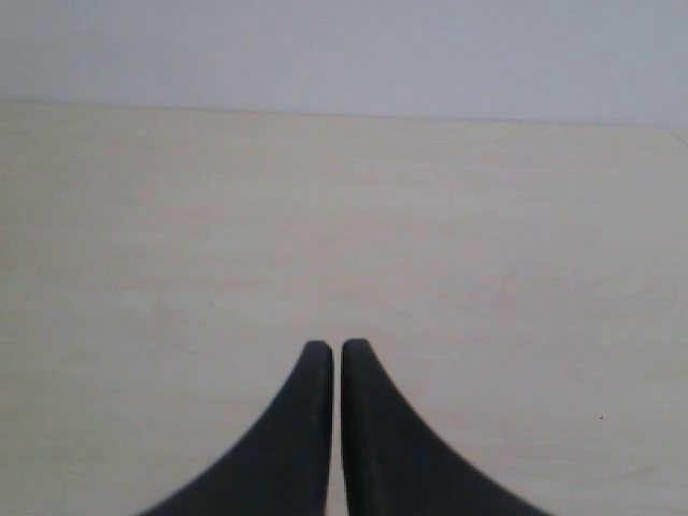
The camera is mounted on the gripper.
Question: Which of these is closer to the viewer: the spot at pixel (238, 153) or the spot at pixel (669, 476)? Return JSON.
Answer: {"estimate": "spot at pixel (669, 476)"}

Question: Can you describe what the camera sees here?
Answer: A pale, light wood-toned flat surface fills most of the view, with a plain pale band behind it along the top. Two dark, pointed gripper fingers reach in from the bottom center. No objects are resting on the surface.

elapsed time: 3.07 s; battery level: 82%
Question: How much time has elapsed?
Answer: The elapsed time is 3.07 s.

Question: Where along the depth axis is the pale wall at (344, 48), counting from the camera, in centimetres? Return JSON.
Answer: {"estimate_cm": 60.8}

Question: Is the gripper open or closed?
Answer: Nearly closed, with a narrow gap

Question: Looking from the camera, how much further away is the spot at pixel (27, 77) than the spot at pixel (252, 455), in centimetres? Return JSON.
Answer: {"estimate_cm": 57.3}

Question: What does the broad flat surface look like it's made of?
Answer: Light wood or wood-look laminate

